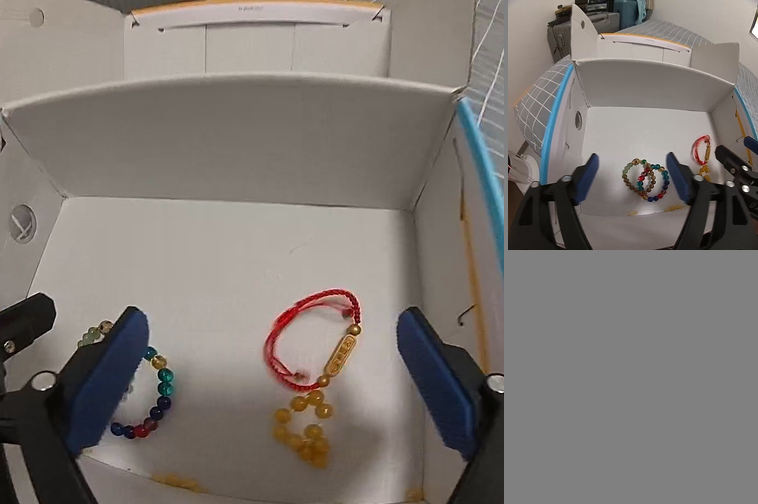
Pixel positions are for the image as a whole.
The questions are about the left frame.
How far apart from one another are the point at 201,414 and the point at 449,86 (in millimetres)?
260

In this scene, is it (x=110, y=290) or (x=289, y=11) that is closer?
(x=110, y=290)

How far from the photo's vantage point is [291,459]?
0.181 meters

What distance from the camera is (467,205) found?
0.472 ft

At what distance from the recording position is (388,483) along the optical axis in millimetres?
163

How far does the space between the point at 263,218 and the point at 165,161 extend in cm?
8.8

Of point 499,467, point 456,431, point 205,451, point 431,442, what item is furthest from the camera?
point 205,451

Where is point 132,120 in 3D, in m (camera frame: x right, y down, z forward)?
(-0.082, -0.086, 0.206)

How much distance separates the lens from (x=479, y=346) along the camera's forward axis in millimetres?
123

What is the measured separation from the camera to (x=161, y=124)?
20.8 centimetres

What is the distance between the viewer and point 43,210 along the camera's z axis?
0.892ft

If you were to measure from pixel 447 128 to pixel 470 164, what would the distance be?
0.042 meters

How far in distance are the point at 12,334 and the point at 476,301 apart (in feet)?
0.659

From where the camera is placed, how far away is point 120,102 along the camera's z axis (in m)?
0.192

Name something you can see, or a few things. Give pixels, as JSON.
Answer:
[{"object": "red cord bracelet", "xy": [311, 337]}]

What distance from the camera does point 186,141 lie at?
0.717ft

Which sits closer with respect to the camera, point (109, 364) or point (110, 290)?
point (109, 364)

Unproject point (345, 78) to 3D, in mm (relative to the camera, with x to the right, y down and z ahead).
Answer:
(49, -93, 160)
